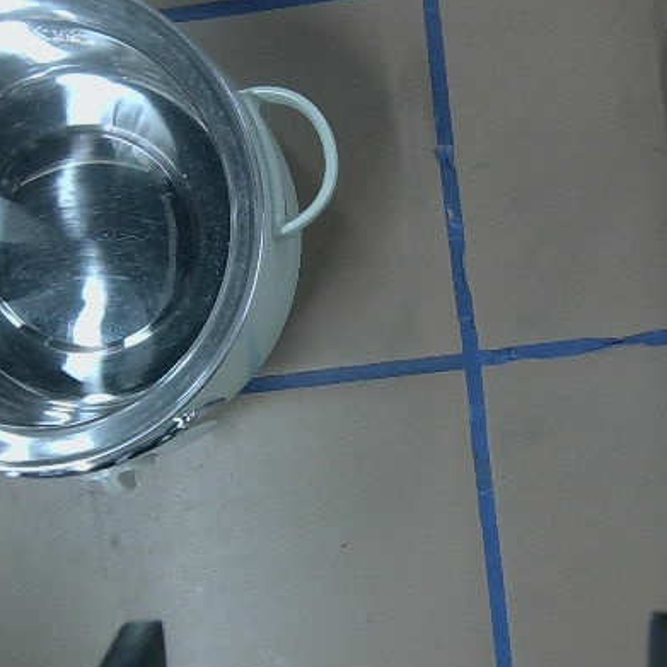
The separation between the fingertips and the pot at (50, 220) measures 391 mm.
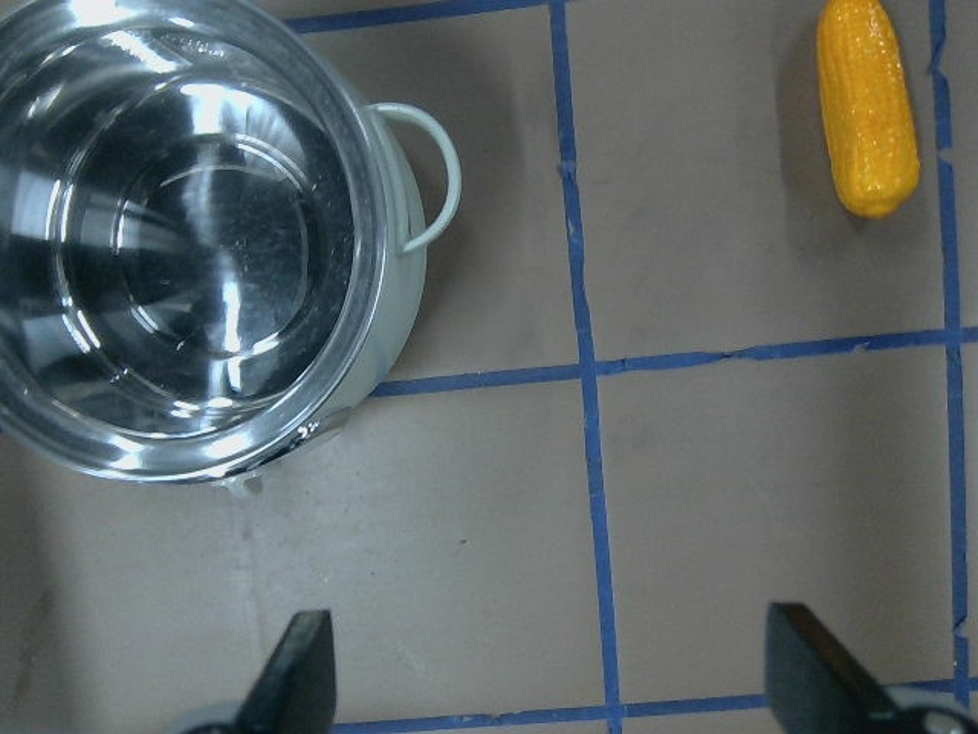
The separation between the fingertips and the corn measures 379 mm.
